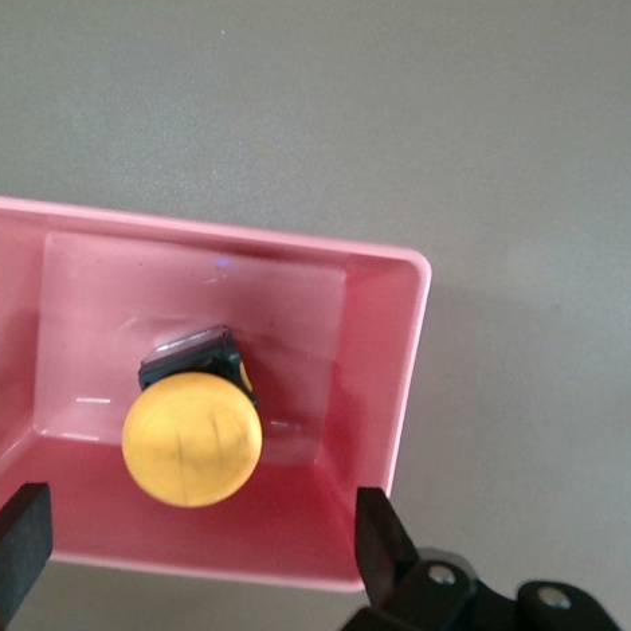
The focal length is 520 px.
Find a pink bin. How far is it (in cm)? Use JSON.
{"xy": [53, 296], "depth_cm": 21.6}
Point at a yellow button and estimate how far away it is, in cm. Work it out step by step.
Position in the image: (192, 432)
Opposite edges: (122, 439), (261, 439)
Size in pixels = 261 − 122 = 139 px
Physical size ≈ 3.8 cm
Depth = focal length × physical size / size in pixels = 520 × 3.8 / 139 = 14.2 cm
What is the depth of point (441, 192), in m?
0.213
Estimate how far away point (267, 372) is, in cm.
22.2
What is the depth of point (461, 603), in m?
0.097
